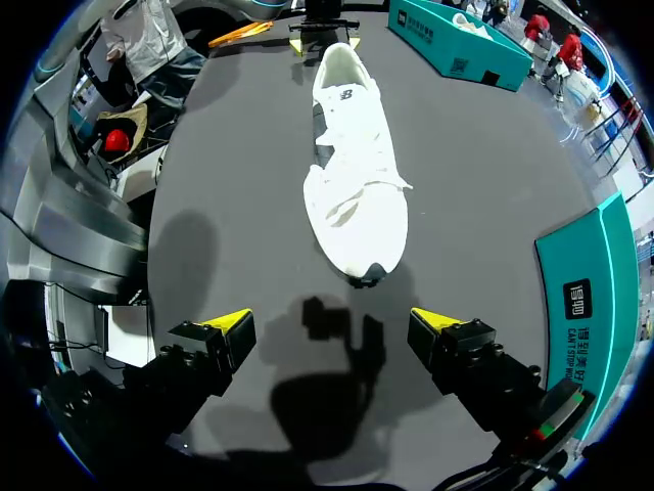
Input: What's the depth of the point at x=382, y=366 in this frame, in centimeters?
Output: around 20.4 cm
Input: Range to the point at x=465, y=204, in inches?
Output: around 10.1 in
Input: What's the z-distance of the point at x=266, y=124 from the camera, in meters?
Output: around 0.316 m
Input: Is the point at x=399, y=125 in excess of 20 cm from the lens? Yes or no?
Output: yes
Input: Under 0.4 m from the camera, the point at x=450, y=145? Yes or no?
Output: yes
